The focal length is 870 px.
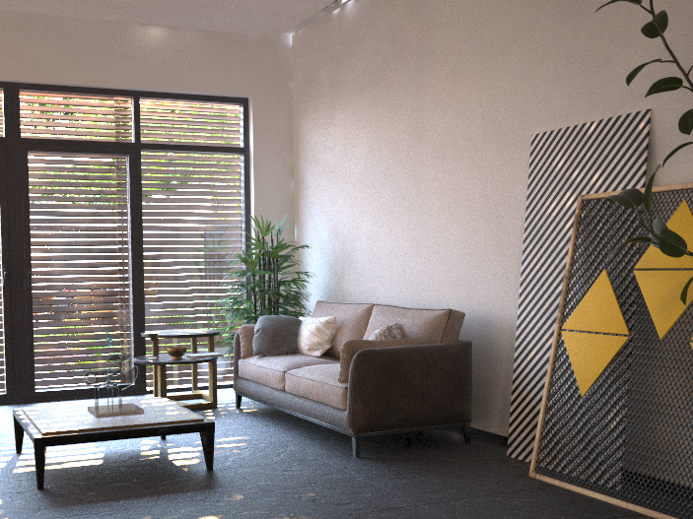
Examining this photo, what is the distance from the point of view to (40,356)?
7.92 meters

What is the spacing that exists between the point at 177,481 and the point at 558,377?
2.23m

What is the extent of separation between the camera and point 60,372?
26.2ft

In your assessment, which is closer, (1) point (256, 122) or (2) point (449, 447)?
(2) point (449, 447)

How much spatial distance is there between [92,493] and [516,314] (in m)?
2.89

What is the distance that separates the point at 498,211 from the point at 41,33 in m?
4.52

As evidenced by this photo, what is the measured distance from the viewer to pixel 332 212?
26.7ft

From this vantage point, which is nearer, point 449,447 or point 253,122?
point 449,447

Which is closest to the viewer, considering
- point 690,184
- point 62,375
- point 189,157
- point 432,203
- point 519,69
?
point 690,184

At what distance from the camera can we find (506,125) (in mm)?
5860

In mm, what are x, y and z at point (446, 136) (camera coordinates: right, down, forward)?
(720, -893, 6481)

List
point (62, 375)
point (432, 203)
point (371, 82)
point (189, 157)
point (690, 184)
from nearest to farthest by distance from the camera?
point (690, 184), point (432, 203), point (371, 82), point (62, 375), point (189, 157)

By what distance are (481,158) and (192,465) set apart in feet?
9.29

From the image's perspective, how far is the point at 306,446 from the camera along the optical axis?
229 inches

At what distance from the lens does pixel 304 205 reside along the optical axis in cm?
872

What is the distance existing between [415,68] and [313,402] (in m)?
2.70

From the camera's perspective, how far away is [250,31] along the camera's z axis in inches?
325

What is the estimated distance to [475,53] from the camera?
6159 millimetres

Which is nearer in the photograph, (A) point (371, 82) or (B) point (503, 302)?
(B) point (503, 302)

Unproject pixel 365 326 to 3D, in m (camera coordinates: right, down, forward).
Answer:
(0.14, 0.52, 6.80)

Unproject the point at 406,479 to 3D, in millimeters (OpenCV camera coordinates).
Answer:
(341, 1246, 4911)

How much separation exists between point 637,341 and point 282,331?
328cm

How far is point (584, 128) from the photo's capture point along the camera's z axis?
17.1 feet
